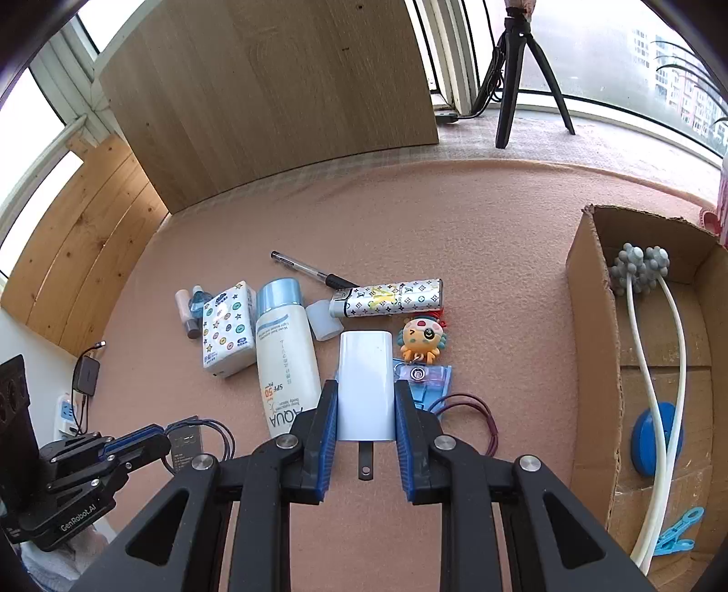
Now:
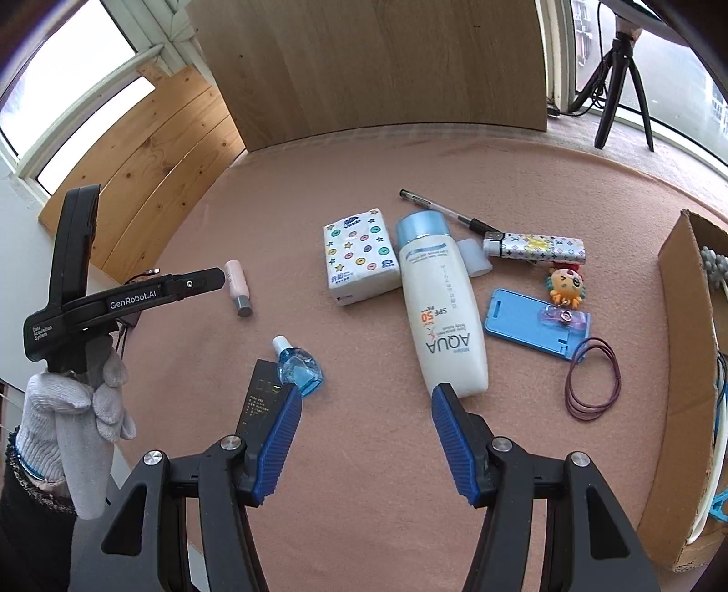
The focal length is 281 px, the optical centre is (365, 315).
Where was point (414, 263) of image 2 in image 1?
[261, 339]
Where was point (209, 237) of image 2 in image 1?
[138, 310]
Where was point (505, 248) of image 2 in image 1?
[350, 308]
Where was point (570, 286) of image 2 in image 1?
[420, 340]
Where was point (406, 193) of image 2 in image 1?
[276, 255]
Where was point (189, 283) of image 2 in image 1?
moved
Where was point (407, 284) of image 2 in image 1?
[258, 360]
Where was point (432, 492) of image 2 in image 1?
[301, 544]
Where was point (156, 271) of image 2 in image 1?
[102, 344]
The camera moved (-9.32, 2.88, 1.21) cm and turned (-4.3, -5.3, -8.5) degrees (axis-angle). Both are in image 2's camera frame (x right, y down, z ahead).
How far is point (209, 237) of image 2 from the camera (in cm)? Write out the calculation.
In image 1: (138, 310)
Lens distortion: too large to triangulate
Depth ≈ 35.6 cm
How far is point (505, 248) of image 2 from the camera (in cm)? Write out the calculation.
In image 1: (350, 308)
Lens distortion: too large to triangulate
Depth ≈ 18.2 cm
